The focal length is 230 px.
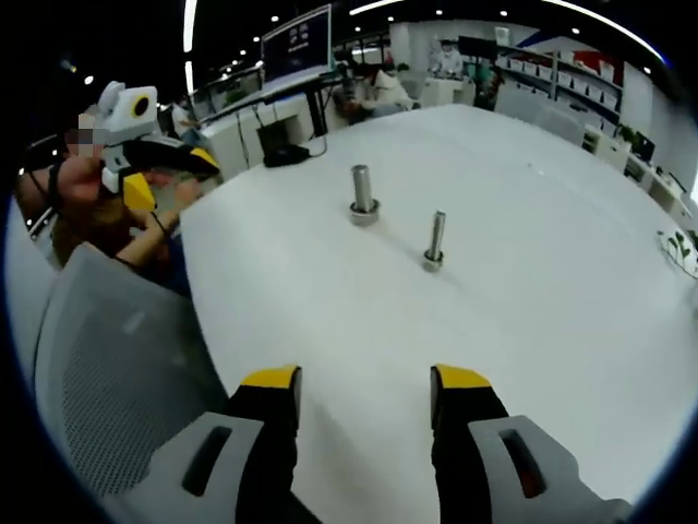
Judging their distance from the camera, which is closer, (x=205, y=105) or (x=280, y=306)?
(x=280, y=306)

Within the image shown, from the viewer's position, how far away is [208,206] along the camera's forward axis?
389mm

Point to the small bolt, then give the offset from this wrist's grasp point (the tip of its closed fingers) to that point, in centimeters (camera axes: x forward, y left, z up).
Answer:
[434,240], offset (6.6, -6.3, 8.3)

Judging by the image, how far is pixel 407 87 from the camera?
2054 millimetres

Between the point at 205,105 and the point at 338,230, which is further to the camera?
the point at 205,105

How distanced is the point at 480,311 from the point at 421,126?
56.4 centimetres

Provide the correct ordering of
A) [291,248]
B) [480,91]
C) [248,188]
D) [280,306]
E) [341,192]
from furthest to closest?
1. [480,91]
2. [248,188]
3. [341,192]
4. [291,248]
5. [280,306]

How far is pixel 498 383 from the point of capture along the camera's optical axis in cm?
13.1

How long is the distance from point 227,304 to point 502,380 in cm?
26.6

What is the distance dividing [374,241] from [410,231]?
0.139 ft

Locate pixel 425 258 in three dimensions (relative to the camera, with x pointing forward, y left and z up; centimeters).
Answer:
(20.7, -6.3, 0.6)

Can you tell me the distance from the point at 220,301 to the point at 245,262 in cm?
5.8

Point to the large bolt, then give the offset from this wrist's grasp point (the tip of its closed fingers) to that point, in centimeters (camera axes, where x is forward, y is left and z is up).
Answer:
(363, 195), offset (12.0, -0.3, 13.8)

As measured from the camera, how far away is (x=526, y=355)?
0.139m

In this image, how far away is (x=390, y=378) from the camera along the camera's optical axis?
15.2 centimetres

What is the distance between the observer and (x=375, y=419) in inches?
5.21

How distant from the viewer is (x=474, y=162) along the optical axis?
36.2cm

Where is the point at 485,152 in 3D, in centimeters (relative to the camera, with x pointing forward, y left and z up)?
(39.5, -27.4, 24.0)

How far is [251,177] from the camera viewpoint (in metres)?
0.440
